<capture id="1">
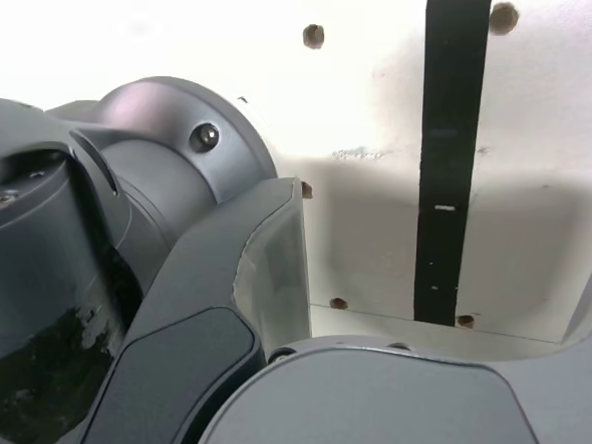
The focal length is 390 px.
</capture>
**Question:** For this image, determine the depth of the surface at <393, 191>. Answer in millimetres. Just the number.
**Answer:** 169

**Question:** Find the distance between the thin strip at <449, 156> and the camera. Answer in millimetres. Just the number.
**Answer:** 154

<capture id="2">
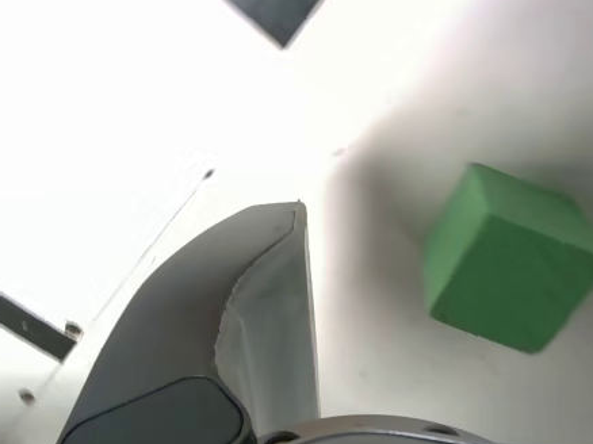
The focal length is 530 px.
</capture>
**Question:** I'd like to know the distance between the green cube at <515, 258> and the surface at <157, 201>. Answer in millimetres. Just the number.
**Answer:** 131

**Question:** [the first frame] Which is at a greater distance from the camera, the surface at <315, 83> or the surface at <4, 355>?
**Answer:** surface at <315, 83>

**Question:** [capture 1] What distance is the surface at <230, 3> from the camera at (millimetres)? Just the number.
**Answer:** 150

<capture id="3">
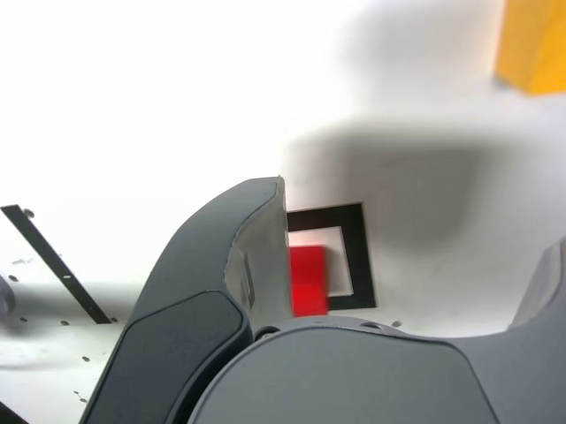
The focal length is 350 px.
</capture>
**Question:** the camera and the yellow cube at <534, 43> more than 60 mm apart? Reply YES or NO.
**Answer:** YES

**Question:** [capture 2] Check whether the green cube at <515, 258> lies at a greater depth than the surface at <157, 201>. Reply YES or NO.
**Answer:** NO

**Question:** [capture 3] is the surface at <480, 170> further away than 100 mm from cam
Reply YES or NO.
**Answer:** YES

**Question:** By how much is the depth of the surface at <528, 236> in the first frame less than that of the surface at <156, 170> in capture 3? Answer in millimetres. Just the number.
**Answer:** 79

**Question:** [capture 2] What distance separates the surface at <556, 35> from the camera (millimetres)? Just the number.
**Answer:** 159

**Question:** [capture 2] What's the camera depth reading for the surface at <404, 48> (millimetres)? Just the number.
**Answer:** 167

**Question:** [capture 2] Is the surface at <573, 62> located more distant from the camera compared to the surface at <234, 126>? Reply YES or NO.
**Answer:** NO

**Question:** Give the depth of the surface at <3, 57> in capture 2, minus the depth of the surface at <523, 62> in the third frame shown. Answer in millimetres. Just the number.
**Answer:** 36

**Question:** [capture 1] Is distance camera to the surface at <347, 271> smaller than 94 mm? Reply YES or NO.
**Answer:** NO

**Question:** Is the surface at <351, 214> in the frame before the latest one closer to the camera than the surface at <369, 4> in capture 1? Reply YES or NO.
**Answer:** NO

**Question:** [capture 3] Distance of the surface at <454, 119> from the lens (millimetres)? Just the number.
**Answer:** 192

